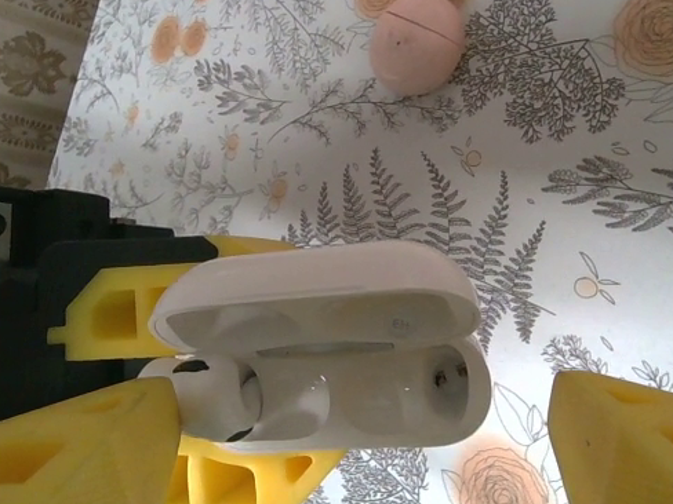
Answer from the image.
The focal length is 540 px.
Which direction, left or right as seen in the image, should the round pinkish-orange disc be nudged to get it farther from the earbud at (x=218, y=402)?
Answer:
right
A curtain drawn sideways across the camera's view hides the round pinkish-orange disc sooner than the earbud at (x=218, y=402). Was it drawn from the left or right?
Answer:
right
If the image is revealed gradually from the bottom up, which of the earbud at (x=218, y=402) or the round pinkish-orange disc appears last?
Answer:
the round pinkish-orange disc
